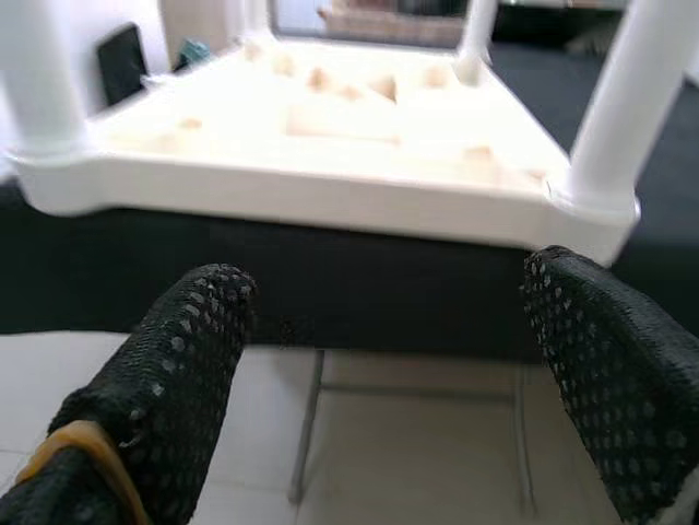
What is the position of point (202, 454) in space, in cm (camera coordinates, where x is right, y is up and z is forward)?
(-2.3, -3.1, 7.0)

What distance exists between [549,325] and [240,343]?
0.063m

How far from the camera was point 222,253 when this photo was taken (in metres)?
0.265

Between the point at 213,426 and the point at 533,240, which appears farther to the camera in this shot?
the point at 533,240

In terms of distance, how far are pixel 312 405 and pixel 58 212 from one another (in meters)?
0.712

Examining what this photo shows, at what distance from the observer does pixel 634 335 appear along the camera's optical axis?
0.213 feet

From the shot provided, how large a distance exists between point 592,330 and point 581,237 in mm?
183

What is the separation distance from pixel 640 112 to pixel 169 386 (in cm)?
22.2

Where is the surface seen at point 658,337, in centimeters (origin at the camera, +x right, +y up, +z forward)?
(4.4, -1.1, 6.3)

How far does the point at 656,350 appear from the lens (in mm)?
61

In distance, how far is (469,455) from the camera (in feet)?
2.704

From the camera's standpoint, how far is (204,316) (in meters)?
0.077

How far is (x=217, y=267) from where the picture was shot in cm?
9.5

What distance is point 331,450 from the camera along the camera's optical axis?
82.8cm

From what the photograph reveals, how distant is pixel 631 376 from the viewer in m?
0.064

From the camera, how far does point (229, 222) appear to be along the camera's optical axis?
25.7 cm

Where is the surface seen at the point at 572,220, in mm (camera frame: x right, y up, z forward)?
(118, 20, 233)

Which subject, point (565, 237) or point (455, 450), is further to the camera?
point (455, 450)

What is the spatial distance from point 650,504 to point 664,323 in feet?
0.083

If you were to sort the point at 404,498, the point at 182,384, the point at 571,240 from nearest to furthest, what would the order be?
the point at 182,384, the point at 571,240, the point at 404,498

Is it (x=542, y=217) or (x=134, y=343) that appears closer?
(x=134, y=343)

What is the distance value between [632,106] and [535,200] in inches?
2.40

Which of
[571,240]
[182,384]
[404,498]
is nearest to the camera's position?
[182,384]
